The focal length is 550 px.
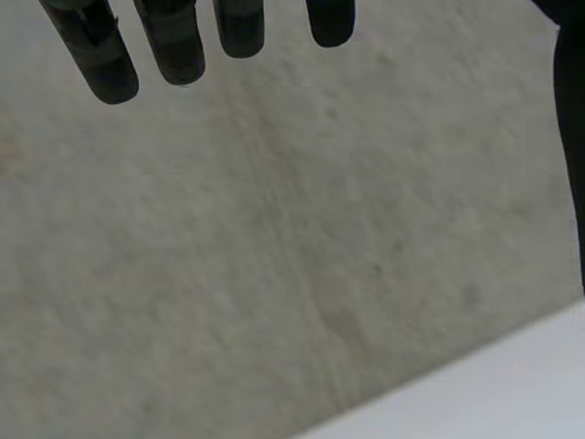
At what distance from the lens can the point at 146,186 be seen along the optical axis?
633 mm

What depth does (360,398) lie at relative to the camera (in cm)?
65.4

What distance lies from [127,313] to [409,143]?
15.80 inches

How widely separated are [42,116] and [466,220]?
52.1cm

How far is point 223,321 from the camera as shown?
632mm

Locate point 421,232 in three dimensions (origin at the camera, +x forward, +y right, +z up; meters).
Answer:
(0.699, 0.169, -0.017)

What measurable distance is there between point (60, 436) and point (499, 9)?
776 millimetres

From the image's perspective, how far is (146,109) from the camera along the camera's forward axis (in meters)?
0.64

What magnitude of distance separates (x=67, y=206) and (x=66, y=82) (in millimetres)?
136

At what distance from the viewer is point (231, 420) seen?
2.034ft

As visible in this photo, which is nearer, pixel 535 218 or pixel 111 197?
pixel 111 197

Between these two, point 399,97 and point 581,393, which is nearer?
point 581,393

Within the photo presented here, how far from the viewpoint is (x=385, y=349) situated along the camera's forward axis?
669 mm

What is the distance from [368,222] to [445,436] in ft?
0.94

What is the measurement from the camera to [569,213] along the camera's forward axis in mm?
753

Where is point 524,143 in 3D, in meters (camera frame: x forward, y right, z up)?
(0.749, 0.329, 0.108)

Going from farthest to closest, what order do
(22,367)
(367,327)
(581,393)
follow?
1. (367,327)
2. (22,367)
3. (581,393)

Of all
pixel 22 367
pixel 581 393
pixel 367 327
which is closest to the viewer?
pixel 581 393

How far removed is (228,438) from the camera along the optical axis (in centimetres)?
61.6

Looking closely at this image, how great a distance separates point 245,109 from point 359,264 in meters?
0.23

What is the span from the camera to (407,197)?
70.0 centimetres

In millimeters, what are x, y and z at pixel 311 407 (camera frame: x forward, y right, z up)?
(641, 24, -225)
